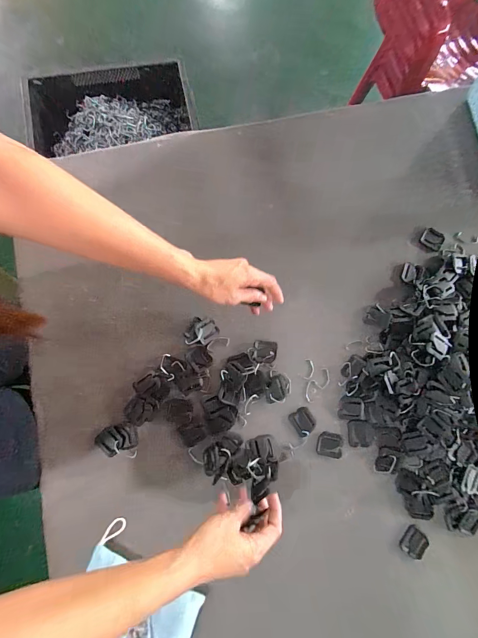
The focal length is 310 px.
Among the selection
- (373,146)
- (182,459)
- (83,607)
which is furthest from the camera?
(373,146)

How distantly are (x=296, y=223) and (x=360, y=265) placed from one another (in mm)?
133

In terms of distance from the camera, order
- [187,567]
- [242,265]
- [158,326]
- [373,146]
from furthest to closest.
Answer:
[373,146]
[158,326]
[242,265]
[187,567]

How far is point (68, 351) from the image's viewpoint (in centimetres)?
50.0

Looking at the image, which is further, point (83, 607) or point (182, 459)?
point (182, 459)

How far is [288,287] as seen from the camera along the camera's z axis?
53.8cm

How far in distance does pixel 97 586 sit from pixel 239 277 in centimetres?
32.3

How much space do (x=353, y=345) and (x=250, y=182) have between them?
32.9cm

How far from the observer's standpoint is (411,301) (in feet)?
1.694

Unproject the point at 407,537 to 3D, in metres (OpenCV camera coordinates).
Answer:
(0.250, 0.325, 0.461)

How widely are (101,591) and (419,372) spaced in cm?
48.2

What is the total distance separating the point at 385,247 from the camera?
1.805 ft

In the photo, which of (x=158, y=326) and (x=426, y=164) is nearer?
(x=158, y=326)

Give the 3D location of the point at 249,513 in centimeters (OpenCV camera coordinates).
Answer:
(1.3, 24.0, 38.3)

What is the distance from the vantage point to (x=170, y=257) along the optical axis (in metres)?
0.340

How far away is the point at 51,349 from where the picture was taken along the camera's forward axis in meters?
0.493

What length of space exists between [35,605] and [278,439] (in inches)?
12.84

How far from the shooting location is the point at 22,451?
17.84 inches

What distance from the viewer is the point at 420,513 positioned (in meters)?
0.465

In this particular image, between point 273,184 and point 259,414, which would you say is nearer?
point 259,414

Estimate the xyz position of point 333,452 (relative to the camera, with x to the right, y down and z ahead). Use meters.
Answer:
(0.145, 0.205, 0.476)

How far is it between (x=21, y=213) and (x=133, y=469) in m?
0.378

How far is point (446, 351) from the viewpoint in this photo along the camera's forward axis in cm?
48.0
